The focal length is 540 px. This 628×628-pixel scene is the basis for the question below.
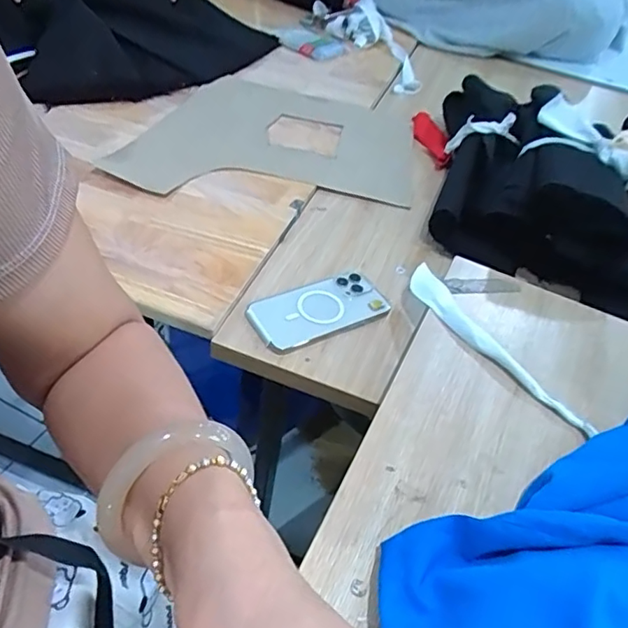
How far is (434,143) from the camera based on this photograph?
94.8 centimetres

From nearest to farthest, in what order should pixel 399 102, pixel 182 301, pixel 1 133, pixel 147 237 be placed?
pixel 1 133 < pixel 182 301 < pixel 147 237 < pixel 399 102

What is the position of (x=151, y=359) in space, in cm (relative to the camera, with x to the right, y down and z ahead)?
(-9.1, 2.5, 30.4)

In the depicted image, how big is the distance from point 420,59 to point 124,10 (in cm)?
66.9

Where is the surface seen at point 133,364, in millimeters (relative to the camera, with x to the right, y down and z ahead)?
(-99, 27, 297)

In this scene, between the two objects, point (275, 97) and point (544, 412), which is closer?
point (544, 412)

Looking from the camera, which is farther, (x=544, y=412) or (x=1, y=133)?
(x=544, y=412)

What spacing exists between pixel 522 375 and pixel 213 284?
35.0 cm

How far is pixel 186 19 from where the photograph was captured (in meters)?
1.166

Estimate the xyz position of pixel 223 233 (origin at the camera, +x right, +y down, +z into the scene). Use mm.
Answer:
(-118, -105, 706)

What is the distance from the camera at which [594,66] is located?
4.819ft

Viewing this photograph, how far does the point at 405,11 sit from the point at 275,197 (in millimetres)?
866

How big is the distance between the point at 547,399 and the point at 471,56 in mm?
1096

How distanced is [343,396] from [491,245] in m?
0.318

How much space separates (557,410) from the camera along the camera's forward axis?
523 mm

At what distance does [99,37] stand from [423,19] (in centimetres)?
74.5

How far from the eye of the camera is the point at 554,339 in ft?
1.965

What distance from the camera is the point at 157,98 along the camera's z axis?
36.59 inches

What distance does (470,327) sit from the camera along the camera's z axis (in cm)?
58.4

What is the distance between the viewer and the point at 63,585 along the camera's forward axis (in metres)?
0.349

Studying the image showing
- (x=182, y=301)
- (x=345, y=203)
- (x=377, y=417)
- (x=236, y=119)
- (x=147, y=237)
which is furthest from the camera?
(x=236, y=119)

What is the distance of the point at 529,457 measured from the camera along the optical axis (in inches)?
18.91
